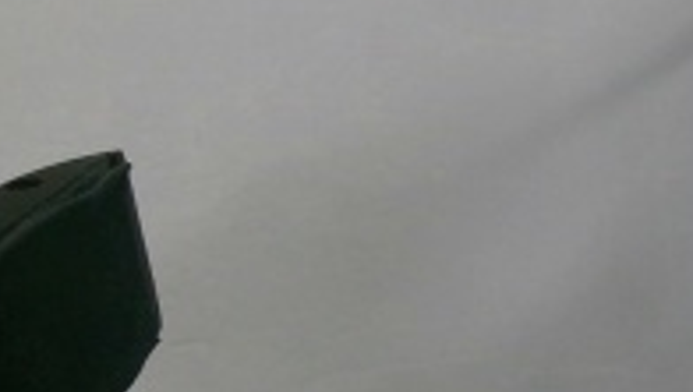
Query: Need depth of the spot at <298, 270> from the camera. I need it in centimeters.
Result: 18.9
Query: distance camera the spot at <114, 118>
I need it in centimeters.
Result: 22.3
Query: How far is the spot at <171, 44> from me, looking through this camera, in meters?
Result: 0.236
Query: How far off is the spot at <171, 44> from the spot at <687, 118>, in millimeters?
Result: 147
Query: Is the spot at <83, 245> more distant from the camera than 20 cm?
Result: nope
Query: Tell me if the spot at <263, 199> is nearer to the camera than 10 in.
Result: yep
